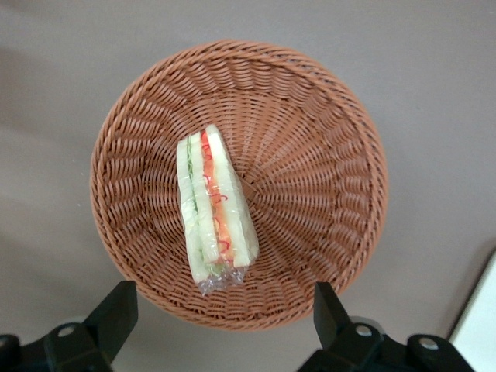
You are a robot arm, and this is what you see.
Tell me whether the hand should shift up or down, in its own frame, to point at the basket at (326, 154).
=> up
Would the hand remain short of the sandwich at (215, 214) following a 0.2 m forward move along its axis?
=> no
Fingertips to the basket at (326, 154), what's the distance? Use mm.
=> 209 mm
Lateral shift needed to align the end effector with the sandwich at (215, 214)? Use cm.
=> 1.6 cm to the left
